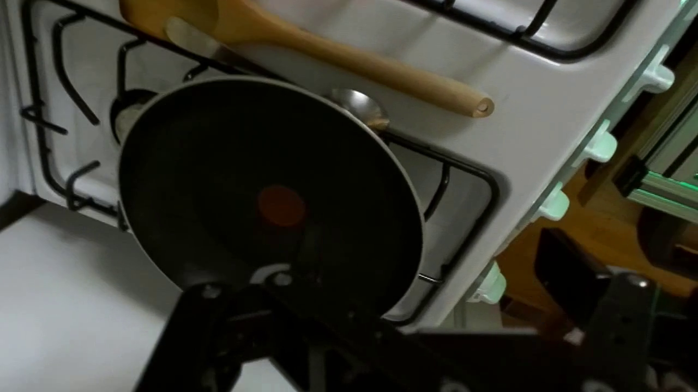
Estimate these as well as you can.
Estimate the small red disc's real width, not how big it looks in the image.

Around 4.7 centimetres.

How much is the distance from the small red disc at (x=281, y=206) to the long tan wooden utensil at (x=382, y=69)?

Around 15.5 centimetres.

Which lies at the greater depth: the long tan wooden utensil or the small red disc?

The small red disc.

